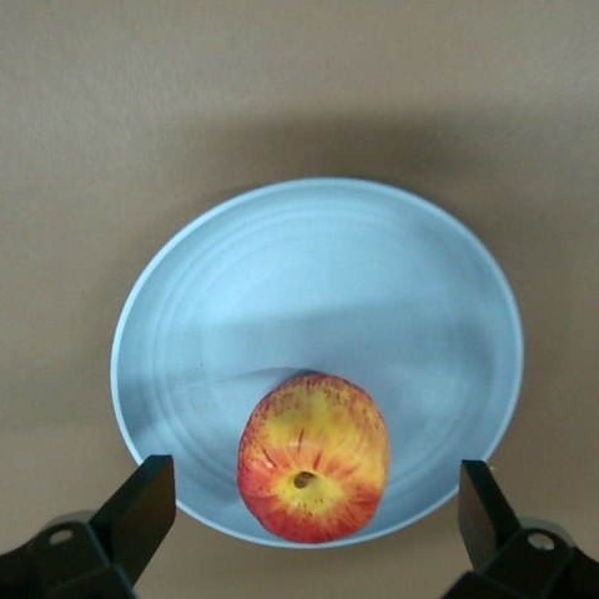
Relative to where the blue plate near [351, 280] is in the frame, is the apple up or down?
Down.

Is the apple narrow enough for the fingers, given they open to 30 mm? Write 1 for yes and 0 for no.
0

